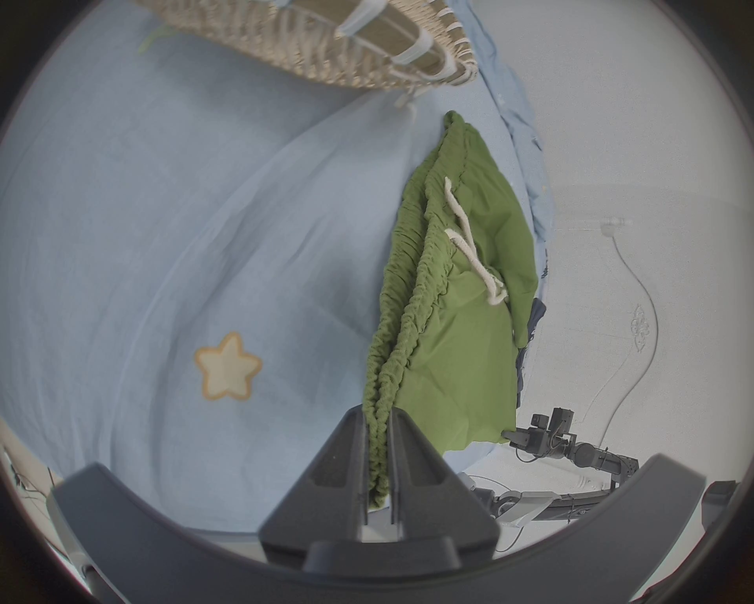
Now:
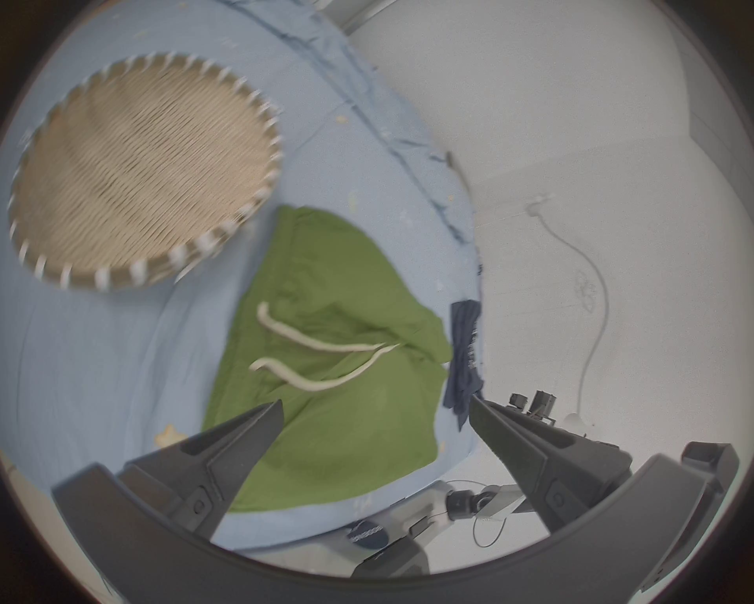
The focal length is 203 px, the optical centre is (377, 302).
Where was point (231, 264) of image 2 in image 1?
[393, 137]
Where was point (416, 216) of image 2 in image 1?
[518, 193]
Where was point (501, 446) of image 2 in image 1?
on the gripper
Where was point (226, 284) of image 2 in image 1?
[384, 155]
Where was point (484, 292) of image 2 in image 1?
[543, 297]
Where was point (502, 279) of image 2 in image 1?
[563, 289]
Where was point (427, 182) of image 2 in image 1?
[528, 164]
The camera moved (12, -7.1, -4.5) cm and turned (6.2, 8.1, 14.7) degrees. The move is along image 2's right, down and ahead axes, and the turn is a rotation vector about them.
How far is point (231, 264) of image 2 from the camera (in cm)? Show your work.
Match in image 1: (393, 137)
Lens distortion: too large to triangulate
Depth: about 19.2 cm
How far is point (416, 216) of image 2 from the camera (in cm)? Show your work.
Match in image 1: (518, 193)
Lens distortion: too large to triangulate
Depth: about 57.3 cm
